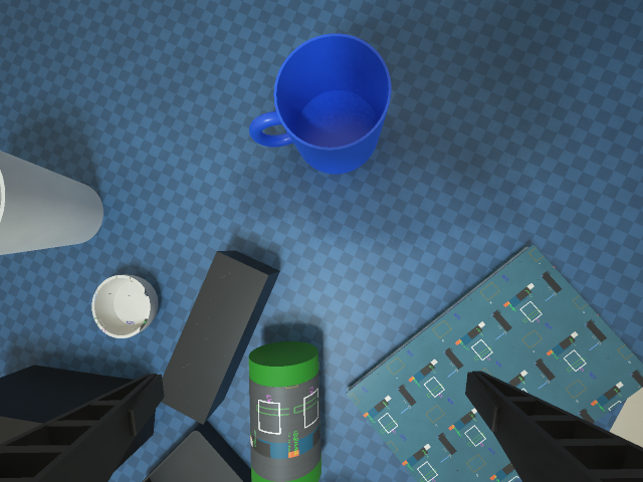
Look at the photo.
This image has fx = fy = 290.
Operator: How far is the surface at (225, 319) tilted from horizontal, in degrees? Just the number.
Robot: 0
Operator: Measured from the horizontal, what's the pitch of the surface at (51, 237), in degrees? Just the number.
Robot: 81
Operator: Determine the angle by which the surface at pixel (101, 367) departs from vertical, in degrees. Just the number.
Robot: 90
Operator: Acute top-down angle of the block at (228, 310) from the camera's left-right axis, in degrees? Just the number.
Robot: 66
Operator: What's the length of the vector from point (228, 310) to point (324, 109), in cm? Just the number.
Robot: 20
